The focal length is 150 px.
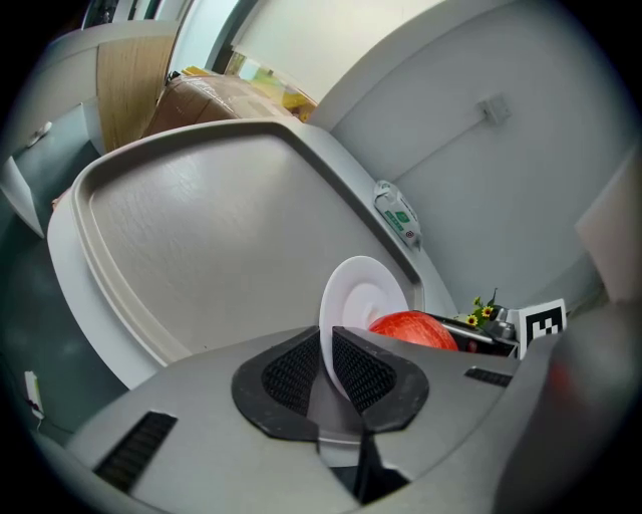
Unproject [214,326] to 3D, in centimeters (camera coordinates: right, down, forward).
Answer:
(-6.3, 4.1, 7.2)

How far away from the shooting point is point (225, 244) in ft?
0.310

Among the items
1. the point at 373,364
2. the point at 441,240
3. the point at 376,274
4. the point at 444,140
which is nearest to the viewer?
the point at 373,364

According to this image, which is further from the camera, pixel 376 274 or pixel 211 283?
pixel 376 274

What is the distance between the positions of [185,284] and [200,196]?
6.7 centimetres

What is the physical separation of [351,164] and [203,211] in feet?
1.280

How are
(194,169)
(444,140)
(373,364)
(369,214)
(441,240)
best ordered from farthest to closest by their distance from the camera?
(441,240), (444,140), (369,214), (194,169), (373,364)

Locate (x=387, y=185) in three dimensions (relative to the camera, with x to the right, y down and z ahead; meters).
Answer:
(0.157, -0.173, 0.336)

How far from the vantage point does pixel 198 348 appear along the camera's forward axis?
0.061 m

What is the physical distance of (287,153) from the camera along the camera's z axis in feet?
0.595

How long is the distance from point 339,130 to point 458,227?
0.604 m

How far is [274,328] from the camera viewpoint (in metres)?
0.094

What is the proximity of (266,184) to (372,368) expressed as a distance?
0.170 meters

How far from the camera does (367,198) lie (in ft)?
1.087

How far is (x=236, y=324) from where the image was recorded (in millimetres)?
80

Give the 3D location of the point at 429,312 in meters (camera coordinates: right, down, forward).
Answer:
(0.267, 0.144, 0.322)

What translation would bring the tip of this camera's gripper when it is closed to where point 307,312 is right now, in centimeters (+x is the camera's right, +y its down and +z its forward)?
(-2.1, -0.8, 0.5)

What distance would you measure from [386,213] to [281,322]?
1.063 ft

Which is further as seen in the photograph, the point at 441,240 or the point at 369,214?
the point at 441,240

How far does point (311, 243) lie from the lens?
0.146m

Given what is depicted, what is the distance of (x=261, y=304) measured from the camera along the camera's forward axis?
96 millimetres

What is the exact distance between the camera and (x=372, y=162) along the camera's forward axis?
471 millimetres

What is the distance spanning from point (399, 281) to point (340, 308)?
15.4 centimetres

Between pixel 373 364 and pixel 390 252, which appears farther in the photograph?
pixel 390 252

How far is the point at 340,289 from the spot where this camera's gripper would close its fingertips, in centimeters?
3.4

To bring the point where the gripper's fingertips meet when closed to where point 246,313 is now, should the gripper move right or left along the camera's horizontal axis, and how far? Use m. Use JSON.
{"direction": "left", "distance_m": 0.057}

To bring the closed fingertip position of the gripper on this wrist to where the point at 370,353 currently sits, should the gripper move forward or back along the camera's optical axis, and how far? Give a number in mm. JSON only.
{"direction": "back", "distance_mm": 40}
